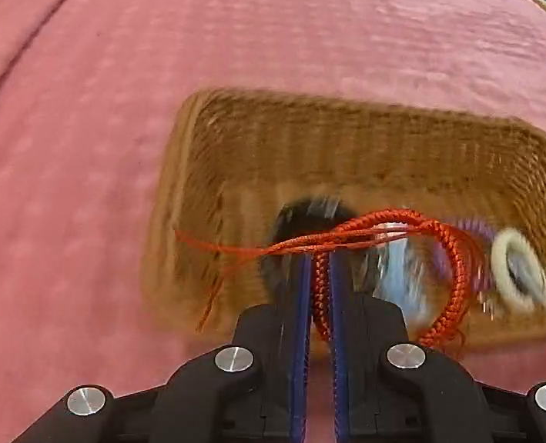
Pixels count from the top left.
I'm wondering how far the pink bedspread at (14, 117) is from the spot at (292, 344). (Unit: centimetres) ~36.2 centimetres
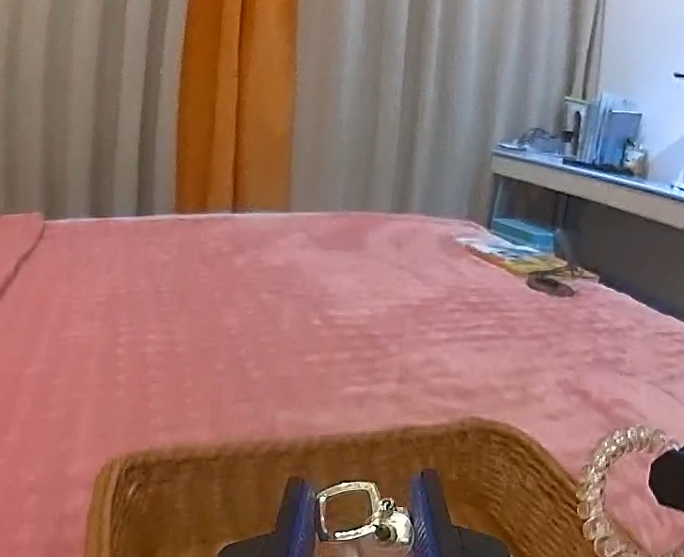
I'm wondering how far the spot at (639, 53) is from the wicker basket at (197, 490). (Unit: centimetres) ~250.7 centimetres
